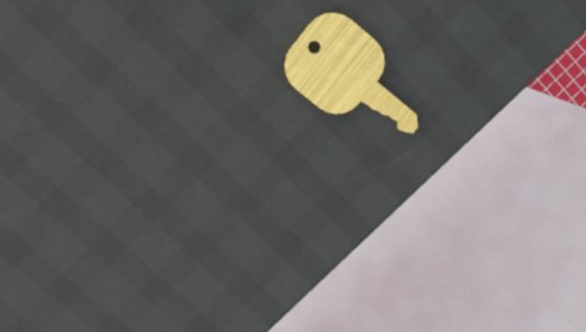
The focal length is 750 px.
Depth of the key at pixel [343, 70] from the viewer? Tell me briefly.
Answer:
Approximately 234 millimeters.
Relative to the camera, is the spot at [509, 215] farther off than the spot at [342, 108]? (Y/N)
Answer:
Y
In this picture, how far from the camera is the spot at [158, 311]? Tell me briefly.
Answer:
I'd estimate 253 millimeters.
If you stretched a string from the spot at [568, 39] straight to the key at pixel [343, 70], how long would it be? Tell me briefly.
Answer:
Somewhere around 74 millimeters.
